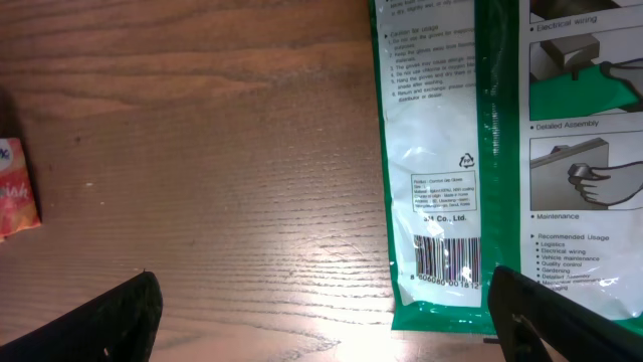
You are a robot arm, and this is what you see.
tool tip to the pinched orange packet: 0.28 meters
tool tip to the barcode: 0.12 meters
